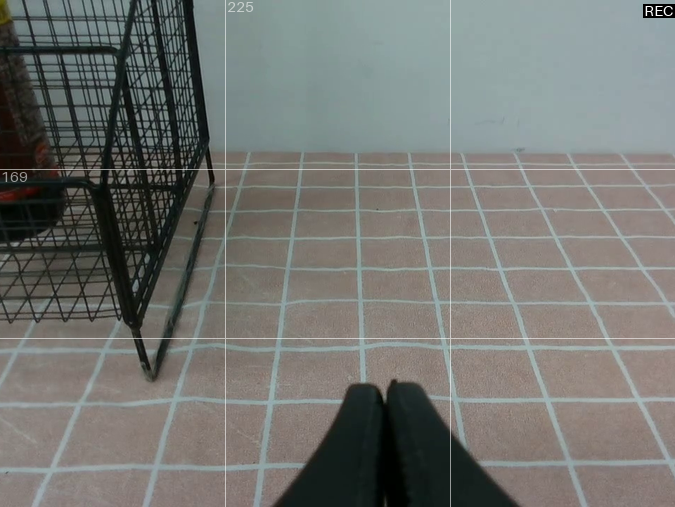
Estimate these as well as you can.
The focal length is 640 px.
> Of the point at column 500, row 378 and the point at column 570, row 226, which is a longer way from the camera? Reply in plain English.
That would be the point at column 570, row 226.
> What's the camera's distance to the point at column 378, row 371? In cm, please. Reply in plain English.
Somewhere near 35.2cm.
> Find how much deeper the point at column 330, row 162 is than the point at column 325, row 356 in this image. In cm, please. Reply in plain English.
Around 21.1cm, I think.
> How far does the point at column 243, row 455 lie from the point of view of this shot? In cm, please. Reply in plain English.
I'd say 30.7cm.
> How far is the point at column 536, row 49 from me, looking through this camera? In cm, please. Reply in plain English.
Close to 53.9cm.
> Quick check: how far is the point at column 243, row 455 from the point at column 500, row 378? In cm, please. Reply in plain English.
About 14.2cm.
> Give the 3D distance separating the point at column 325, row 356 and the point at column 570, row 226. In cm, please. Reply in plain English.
My estimate is 23.1cm.
